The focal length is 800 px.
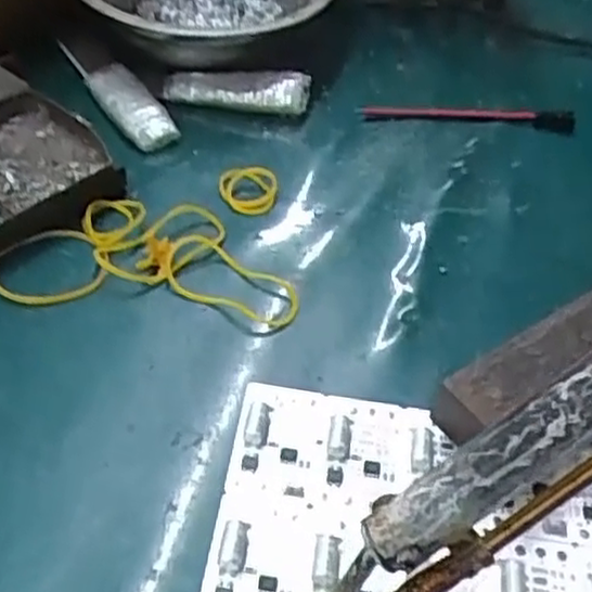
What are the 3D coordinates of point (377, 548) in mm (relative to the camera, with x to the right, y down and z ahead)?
(16, 49, 156)

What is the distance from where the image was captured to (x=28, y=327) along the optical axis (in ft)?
0.910

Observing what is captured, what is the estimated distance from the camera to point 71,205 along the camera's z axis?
0.309 m

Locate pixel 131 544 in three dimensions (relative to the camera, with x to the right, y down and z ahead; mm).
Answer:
(-45, 68, 225)

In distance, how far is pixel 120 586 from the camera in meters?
0.217

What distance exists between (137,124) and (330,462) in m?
0.181

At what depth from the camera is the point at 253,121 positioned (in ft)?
1.213

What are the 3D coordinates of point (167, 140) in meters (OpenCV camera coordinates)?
(-0.056, -0.068, 0.348)

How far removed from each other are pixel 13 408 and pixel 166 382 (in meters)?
0.047

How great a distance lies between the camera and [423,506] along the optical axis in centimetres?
15.4

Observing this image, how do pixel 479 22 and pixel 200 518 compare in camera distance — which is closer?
pixel 200 518

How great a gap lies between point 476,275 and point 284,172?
0.303 ft

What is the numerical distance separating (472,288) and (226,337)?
94 mm

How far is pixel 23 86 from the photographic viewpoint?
13.35 inches

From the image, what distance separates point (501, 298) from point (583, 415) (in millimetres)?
155

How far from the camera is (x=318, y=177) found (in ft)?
1.105

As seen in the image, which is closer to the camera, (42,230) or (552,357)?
(552,357)

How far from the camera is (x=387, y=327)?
11.15 inches

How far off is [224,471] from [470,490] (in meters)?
0.107

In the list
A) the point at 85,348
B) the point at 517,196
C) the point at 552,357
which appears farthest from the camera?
the point at 517,196

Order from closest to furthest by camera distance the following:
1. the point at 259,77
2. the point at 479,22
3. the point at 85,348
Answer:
the point at 85,348
the point at 259,77
the point at 479,22

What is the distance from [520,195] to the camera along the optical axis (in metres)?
0.336

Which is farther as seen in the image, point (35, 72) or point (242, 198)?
point (35, 72)
